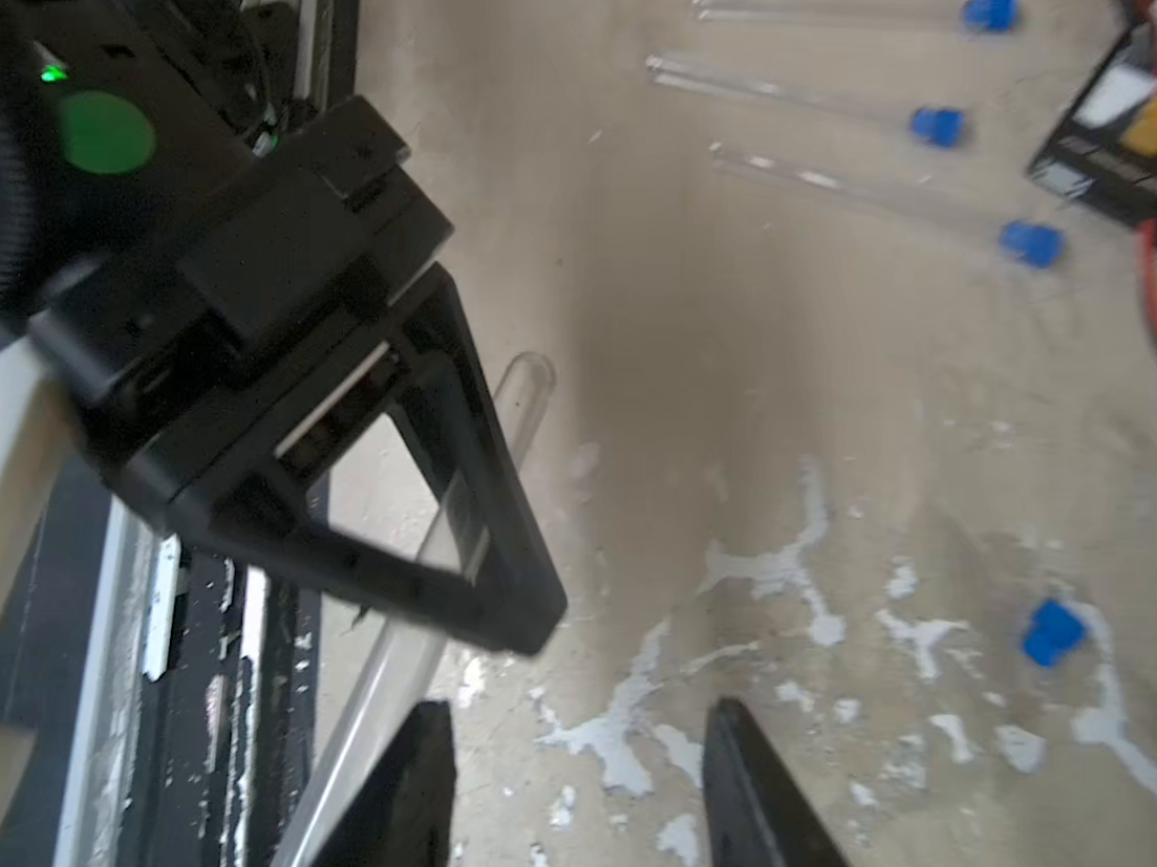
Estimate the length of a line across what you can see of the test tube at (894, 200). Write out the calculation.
Physical size ≈ 16.0 cm
Opposite edges: (714, 144), (1059, 252)
Size in the image = √((1059 − 714)² + (252 − 144)²) = 362 px
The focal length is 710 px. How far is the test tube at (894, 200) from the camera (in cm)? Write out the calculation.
Depth = focal length × physical size / size in the image = 710 × 16.0 / 362 = 31.4 cm
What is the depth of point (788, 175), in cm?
35.0
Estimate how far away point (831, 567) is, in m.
0.287
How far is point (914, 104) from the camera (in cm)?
34.9
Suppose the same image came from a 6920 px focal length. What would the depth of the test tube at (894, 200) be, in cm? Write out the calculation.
Depth = focal length × physical size / size in the image = 6920 × 16.0 / 362 = 305.9 cm
